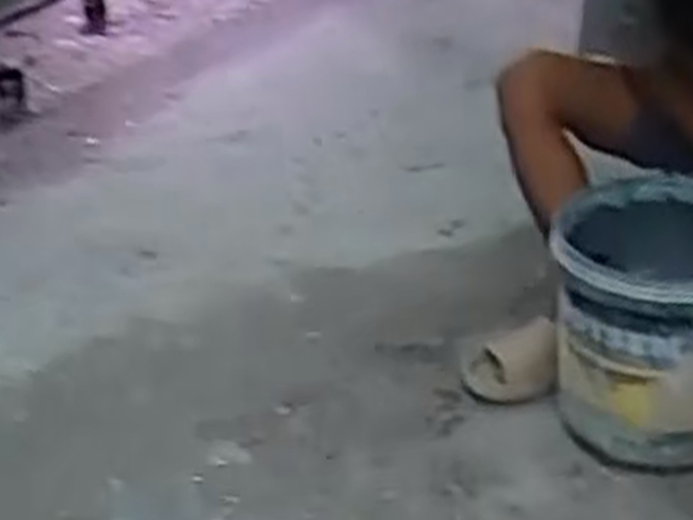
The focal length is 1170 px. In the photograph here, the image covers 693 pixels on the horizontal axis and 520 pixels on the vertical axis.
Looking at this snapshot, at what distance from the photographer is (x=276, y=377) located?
1.982m

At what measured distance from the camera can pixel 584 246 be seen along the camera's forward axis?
164.2 centimetres

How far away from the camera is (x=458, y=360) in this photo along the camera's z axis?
188.2 centimetres

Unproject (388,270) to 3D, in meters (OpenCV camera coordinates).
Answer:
(0.076, 0.020, 2.117)

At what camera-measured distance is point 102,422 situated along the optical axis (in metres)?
1.848

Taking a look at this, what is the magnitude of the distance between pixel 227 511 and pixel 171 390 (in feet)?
1.202

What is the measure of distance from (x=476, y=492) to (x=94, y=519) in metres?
0.533

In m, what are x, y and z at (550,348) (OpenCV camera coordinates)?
(0.309, 0.136, 1.782)

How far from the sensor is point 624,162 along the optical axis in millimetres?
2004

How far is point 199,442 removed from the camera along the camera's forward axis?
5.627 ft

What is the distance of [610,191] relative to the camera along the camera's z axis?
1.700 m

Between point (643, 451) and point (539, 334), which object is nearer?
point (643, 451)

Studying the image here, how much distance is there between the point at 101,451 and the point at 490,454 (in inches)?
23.17

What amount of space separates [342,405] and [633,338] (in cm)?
45.1

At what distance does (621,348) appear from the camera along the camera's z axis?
1.501 meters

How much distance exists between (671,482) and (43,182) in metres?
1.523

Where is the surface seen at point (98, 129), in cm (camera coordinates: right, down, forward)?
(-60.3, -31.5, 283.1)

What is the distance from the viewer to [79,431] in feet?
5.998

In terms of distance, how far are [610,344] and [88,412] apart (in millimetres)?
858
